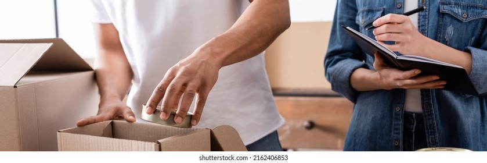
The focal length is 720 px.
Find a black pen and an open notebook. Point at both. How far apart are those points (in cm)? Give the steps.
Black pen: at (403, 14), depth ≈ 145.3 cm
Open notebook: at (419, 63), depth ≈ 135.1 cm
Offset in the image plane ≈ 10.1 cm
Depth offset = 145.3 − 135.1 = 10.2 cm
Straight-line distance = √(offset in the image plane² + depth offset²) = √(10.1² + 10.2²) = 14.4 cm
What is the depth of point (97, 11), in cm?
160.2
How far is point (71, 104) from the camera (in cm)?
135.8
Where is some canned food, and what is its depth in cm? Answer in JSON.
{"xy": [443, 149], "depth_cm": 116.8}
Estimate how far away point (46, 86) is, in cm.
126.0
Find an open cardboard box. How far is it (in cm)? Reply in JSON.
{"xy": [148, 138], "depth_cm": 121.4}
